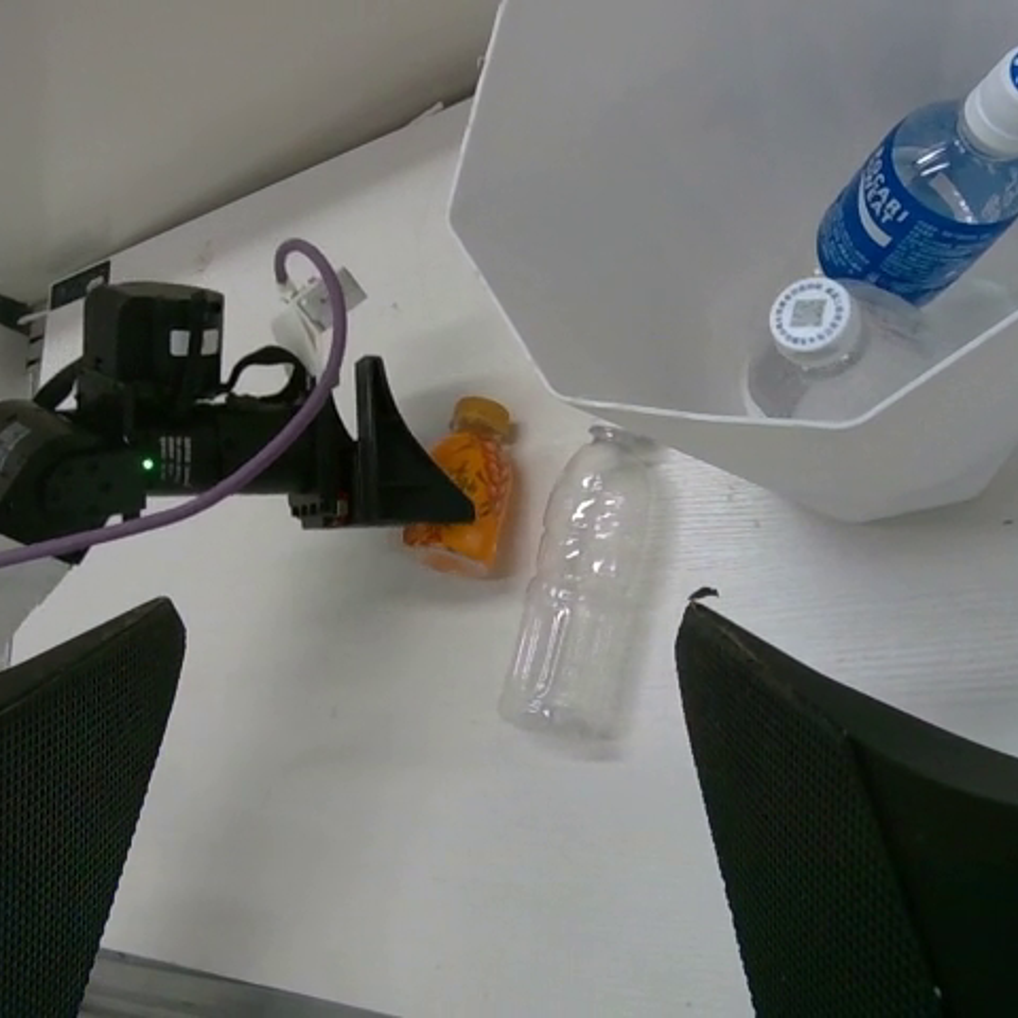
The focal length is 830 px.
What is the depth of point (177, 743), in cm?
72.9
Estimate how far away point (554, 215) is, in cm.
32.9
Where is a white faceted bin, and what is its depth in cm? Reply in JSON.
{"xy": [662, 147], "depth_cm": 36.5}
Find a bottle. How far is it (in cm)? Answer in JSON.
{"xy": [944, 181], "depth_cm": 33.5}
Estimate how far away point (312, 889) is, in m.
0.622
